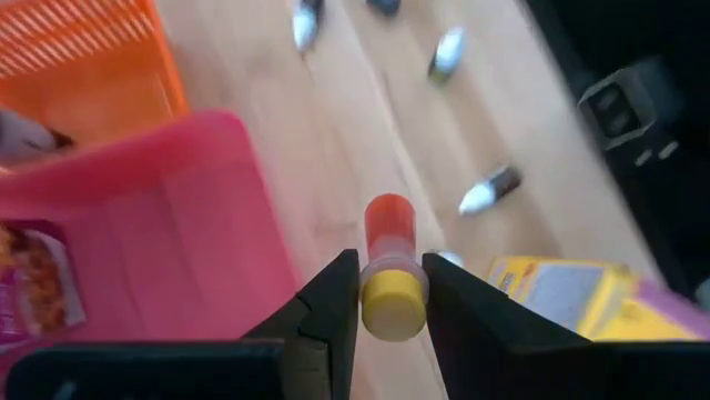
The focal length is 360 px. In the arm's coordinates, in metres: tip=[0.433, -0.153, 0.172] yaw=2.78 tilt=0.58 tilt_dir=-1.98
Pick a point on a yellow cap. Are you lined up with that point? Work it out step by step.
Yellow cap: at (394, 308)
Going straight down, the gripper lands at: (391, 266)
Error right in the picture ≈ -0.002 m
Error up in the picture ≈ -0.011 m
Picture right, in the arm's axes = (cos(yaw), sin(yaw)) = (cos(2.78), sin(2.78)) = (-0.935, 0.354)
Picture up, in the arm's axes = (-sin(yaw), cos(yaw)) = (-0.354, -0.935)
Move = error right × picture right + error up × picture up = -0.002 × (-0.935, 0.354) + (-0.011) × (-0.354, -0.935) = (0.006, 0.010) m
Target = tip + move = (0.433, -0.153) + (0.006, 0.010) = (0.439, -0.143) m
Distance to move = √(0.006² + 0.010²) = 0.012 m
Lined up (within 0.02 m)? 0.012 < 0.02, so yes
